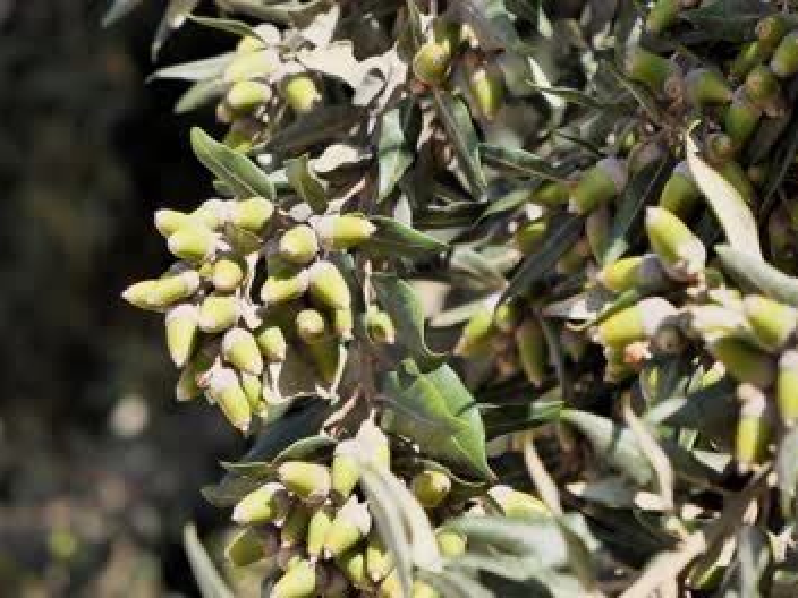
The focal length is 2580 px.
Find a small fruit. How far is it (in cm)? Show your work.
Position in the image: (674, 245)
Edges: (649, 209), (697, 272)
Apparent size = sqrt((697 - 649)^2 + (272 - 209)^2) = 79 px
Real size ≈ 2.2 cm
Distance = focal length * real size / apparent size = 2580 * 2.2 / 79 = 71.8 cm
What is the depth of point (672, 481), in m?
0.710
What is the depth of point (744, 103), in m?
0.756
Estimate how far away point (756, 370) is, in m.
0.676
